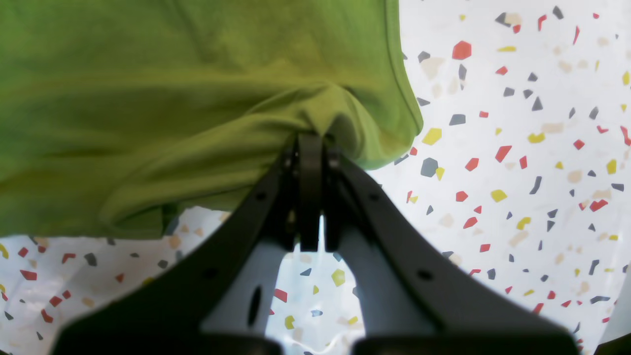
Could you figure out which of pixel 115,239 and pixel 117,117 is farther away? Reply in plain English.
My answer is pixel 115,239.
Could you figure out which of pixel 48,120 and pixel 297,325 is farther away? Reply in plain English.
My answer is pixel 297,325.
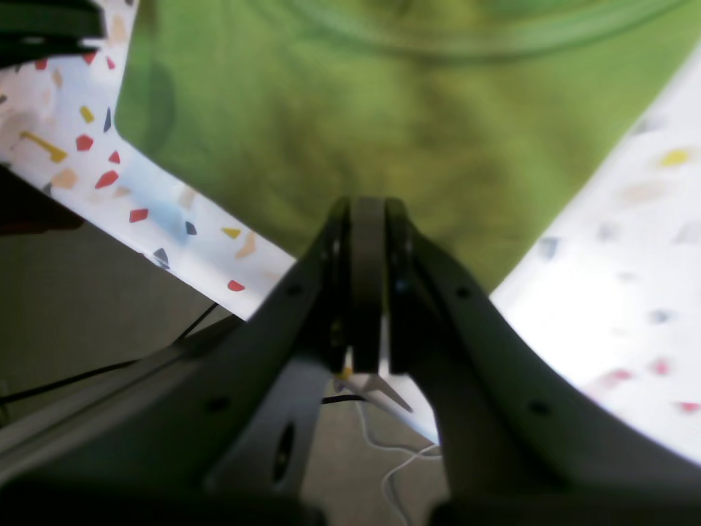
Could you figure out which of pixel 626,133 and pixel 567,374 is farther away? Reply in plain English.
My answer is pixel 567,374.
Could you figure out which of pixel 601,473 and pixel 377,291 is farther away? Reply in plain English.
My answer is pixel 377,291.
